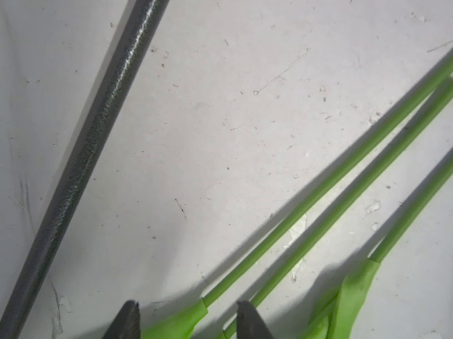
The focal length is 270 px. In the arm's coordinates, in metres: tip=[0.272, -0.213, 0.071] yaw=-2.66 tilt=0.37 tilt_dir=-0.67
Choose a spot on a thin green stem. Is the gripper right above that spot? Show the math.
Thin green stem: at (436, 103)
Spot straight below the gripper: (206, 247)
Gap right in the picture ≈ 0.108 m
Gap up in the picture ≈ 0.073 m
Picture right, in the arm's axes = (cos(yaw), sin(yaw)) = (cos(-2.66), sin(-2.66)) = (-0.886, -0.463)
Picture up, in the arm's axes = (-sin(yaw), cos(yaw)) = (0.463, -0.886)
Move = gap right × picture right + gap up × picture up = 0.108 × (-0.886, -0.463) + 0.073 × (0.463, -0.886) = (-0.062, -0.115) m
Target = tip + move = (0.272, -0.213) + (-0.062, -0.115) = (0.210, -0.328) m
Distance to move = √((-0.062)² + (-0.115)²) = 0.131 m
Lined up (within 0.02 m)? 0.131 ≥ 0.02, so no
